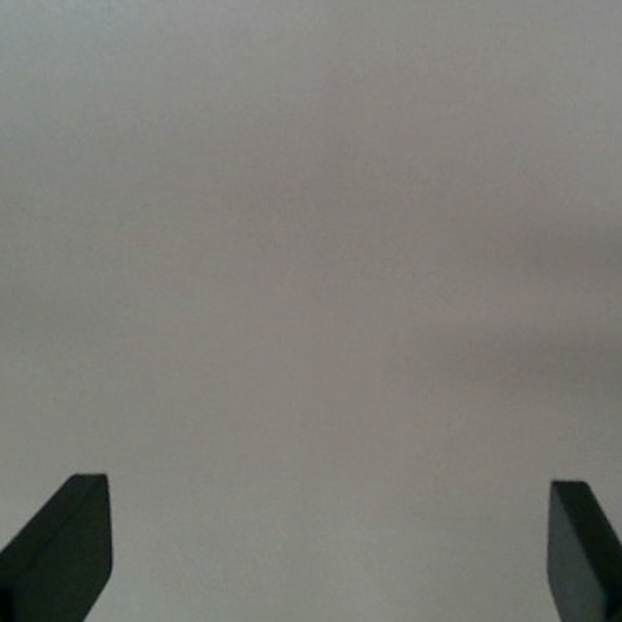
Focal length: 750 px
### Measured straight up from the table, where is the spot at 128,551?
0.0 cm

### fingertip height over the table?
38.2 cm

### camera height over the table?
53.0 cm

